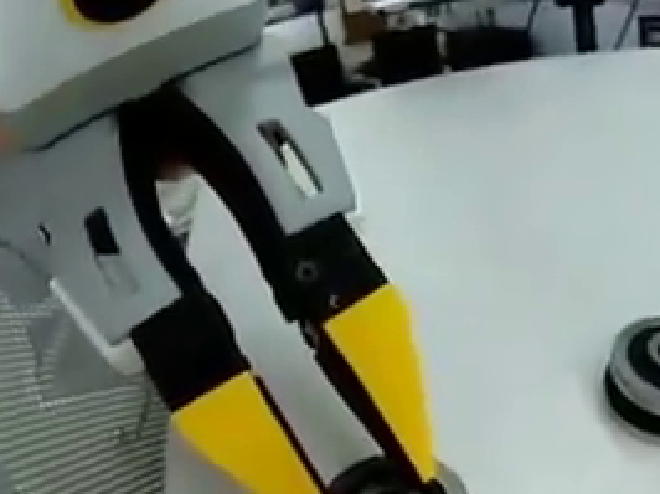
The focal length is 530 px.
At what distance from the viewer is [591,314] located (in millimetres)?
177

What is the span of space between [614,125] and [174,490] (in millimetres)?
354

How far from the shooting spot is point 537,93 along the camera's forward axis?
43.0 cm

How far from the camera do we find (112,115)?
12.1cm

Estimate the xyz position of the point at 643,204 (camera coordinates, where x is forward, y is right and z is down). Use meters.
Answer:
(0.232, 0.156, -0.027)

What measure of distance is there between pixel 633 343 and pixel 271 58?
133 mm

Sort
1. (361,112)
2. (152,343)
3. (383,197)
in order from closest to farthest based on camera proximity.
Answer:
1. (152,343)
2. (383,197)
3. (361,112)

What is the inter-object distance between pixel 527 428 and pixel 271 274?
0.289 ft

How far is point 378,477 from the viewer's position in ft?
0.416

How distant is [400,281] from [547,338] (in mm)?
74

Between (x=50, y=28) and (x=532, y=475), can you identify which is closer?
(x=50, y=28)

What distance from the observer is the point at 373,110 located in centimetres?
48.0

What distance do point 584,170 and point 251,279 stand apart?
0.197 meters

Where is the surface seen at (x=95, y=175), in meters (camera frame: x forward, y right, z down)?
(0.120, -0.058, -0.019)

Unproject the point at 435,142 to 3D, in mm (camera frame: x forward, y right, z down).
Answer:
(368, 73, -76)

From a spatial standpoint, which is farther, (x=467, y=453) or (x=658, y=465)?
(x=467, y=453)

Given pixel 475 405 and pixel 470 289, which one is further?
pixel 470 289

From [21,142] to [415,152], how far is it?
28.9cm

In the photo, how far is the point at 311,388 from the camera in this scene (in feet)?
0.613

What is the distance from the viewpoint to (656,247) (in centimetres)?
20.0

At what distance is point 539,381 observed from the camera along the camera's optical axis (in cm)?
15.7

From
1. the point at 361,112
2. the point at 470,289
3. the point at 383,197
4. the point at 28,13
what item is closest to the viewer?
the point at 28,13

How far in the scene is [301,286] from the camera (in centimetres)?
12.4
